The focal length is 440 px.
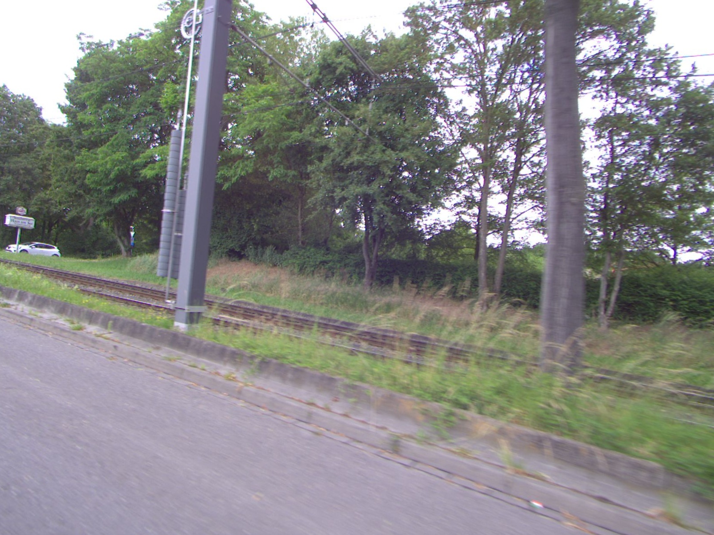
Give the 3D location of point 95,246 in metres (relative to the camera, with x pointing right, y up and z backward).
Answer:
(-29.79, 2.30, -49.23)

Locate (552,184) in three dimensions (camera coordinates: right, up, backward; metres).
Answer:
(2.17, 0.89, -5.01)

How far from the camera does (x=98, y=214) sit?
27.1 metres

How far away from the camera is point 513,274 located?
18382 mm

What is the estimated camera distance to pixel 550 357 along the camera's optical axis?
4951mm

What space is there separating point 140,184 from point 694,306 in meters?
29.9

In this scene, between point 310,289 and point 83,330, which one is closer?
point 83,330

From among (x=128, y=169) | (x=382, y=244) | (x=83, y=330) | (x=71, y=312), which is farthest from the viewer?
(x=128, y=169)

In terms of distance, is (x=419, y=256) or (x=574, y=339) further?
(x=419, y=256)

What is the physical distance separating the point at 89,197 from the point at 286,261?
46.5ft

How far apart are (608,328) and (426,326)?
614cm

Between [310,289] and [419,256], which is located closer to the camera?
[310,289]

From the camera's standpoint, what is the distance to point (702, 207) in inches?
722

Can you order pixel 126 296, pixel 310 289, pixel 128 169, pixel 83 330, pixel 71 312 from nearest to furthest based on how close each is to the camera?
pixel 83 330 < pixel 71 312 < pixel 126 296 < pixel 310 289 < pixel 128 169

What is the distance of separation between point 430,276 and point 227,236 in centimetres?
1280

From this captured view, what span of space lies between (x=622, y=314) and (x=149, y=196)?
32.2 m

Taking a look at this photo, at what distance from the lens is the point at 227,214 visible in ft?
82.1

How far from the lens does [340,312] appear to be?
54.1 ft

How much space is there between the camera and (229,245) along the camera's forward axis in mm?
25633

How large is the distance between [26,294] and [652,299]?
18.8m

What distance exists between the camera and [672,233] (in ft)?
49.1

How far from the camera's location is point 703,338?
47.8ft

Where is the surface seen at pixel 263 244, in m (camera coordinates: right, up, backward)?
(-5.49, 1.27, -25.79)
